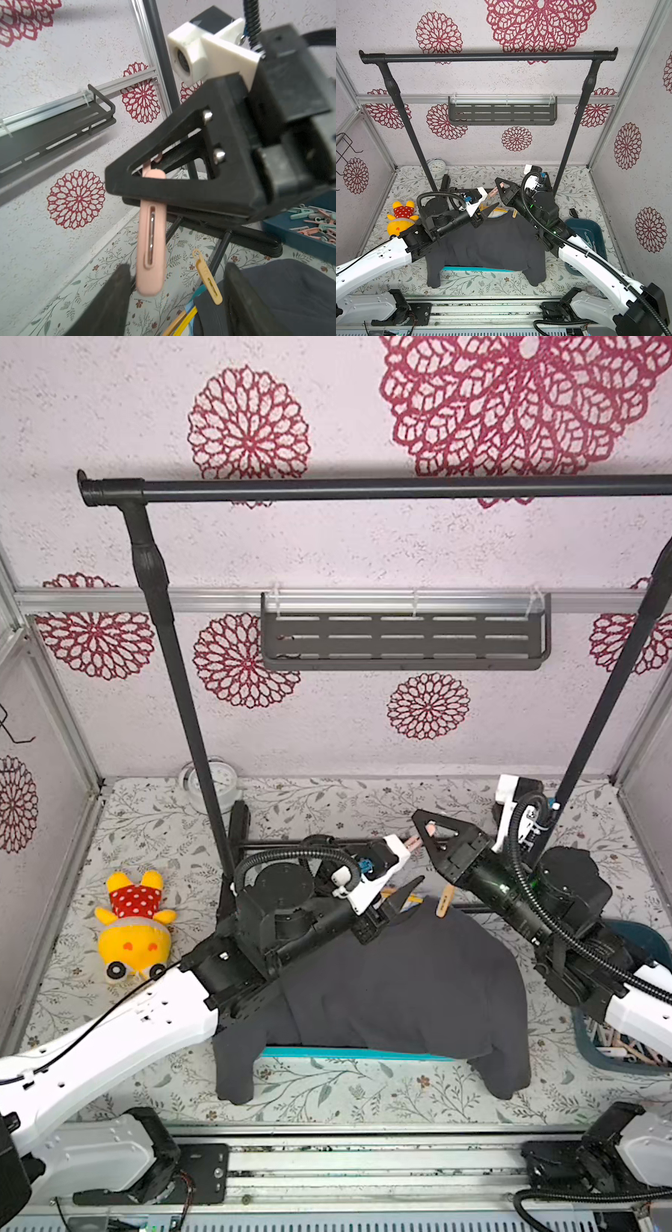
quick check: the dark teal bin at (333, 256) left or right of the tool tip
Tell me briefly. Right, no doubt.
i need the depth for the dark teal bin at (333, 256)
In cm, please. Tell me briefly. About 37 cm.
